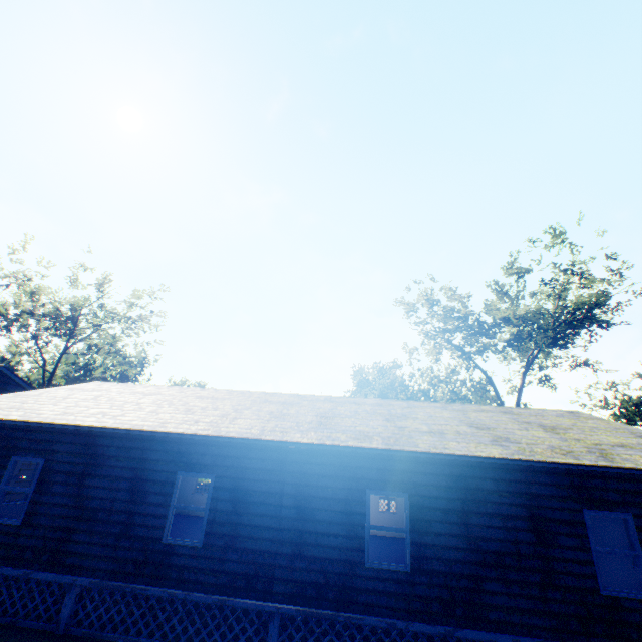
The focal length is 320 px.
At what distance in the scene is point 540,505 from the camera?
7609 mm

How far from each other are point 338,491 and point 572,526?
541 centimetres

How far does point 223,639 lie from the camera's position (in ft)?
25.5

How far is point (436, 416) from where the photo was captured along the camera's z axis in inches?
425

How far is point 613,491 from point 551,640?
138 inches

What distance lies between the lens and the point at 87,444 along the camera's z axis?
9.12 metres

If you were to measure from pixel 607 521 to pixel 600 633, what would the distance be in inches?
204

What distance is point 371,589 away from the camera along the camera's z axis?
23.8ft

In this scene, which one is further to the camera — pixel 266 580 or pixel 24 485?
pixel 24 485

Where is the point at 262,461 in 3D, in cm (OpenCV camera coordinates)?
(-156, 375, 853)

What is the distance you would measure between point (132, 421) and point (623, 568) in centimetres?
1503

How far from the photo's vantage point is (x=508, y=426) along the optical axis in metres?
9.77

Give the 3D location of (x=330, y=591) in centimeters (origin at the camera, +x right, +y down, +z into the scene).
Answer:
(22, 615, 730)

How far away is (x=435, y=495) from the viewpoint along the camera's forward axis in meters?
7.88

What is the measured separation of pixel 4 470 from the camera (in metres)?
9.03

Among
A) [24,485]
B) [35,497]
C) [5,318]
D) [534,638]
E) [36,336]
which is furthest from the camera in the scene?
[36,336]

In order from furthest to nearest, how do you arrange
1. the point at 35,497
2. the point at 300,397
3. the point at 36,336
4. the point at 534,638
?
the point at 36,336 > the point at 300,397 > the point at 35,497 > the point at 534,638

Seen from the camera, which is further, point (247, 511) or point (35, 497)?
point (35, 497)

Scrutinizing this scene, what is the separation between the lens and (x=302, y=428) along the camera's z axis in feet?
28.0

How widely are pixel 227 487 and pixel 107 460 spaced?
139 inches

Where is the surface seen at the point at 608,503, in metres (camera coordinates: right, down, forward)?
(6.73, 4.26, 7.51)

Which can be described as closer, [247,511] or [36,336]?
[247,511]

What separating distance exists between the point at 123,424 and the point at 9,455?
4.22 meters
